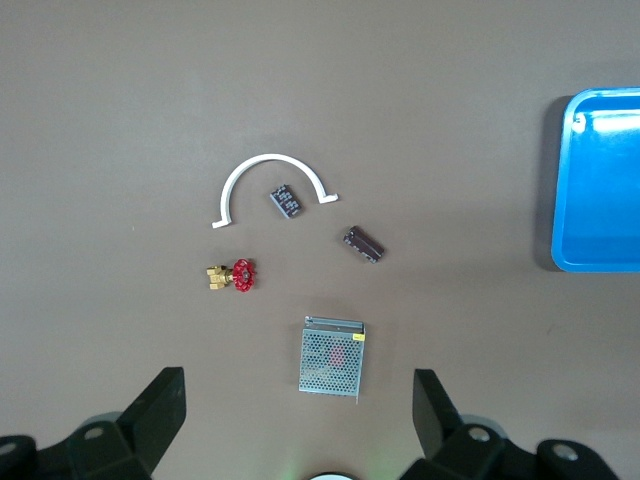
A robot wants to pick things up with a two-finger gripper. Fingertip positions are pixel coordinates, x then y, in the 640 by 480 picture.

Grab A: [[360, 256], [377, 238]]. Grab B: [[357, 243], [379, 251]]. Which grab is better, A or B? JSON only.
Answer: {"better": "A", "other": "too_narrow"}

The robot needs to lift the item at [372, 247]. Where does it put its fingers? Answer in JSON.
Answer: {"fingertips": [[354, 254], [372, 232]]}

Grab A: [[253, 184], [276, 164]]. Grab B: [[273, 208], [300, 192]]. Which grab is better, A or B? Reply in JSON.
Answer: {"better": "B", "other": "misses"}

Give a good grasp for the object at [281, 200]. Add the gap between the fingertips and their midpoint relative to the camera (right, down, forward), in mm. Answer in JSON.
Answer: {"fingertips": [[275, 210], [299, 191]], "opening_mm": 48, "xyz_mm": [-56, -68, 609]}

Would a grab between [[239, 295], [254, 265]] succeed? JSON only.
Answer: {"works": false, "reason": "slips"}

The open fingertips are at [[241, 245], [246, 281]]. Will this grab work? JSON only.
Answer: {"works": false, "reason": "finger_hits_object"}

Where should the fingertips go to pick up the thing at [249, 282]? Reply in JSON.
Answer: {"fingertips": [[225, 273], [265, 272]]}

